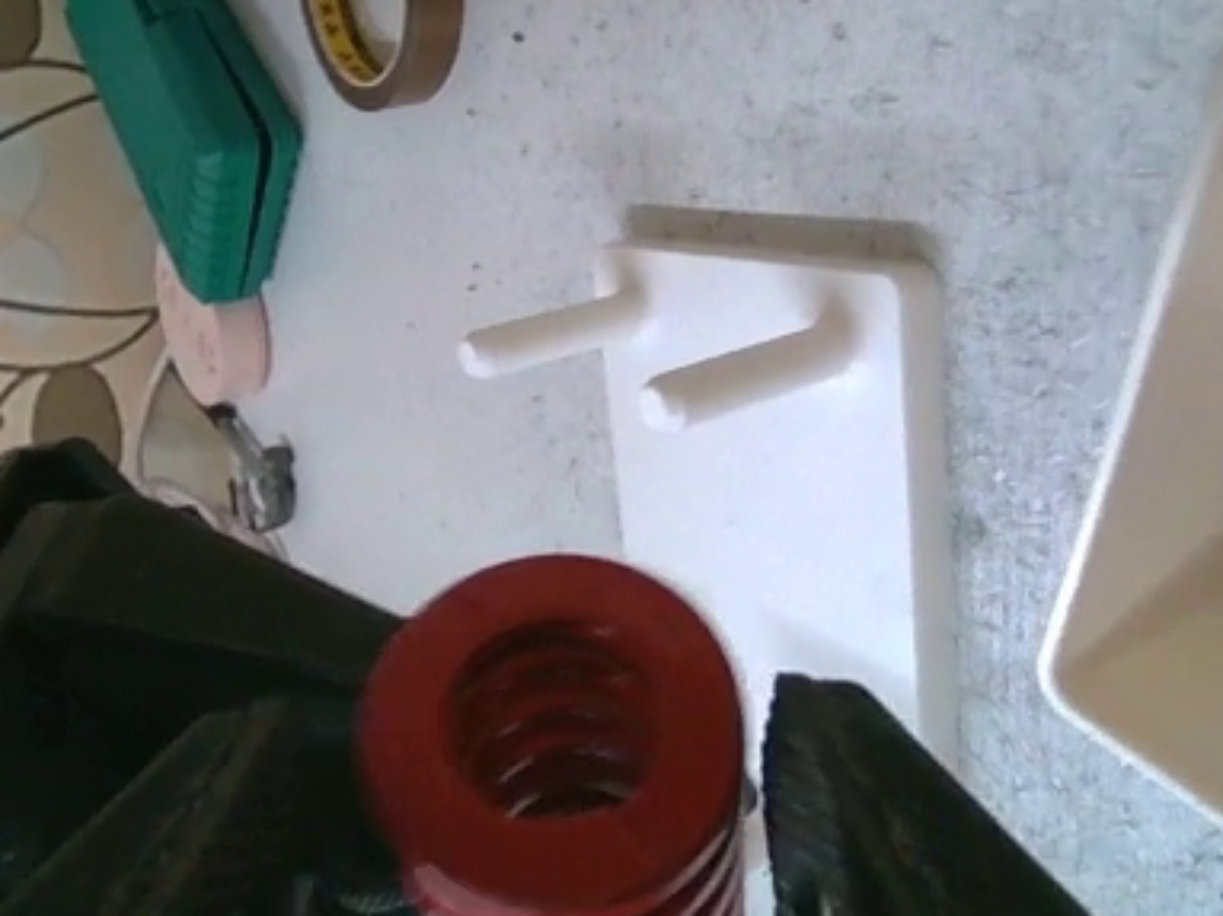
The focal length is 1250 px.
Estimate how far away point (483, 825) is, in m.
0.090
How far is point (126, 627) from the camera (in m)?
0.126
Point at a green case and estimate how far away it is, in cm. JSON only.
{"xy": [202, 122], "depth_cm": 56.7}
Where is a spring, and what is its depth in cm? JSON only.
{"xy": [550, 754], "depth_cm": 10.4}
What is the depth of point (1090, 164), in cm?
25.3
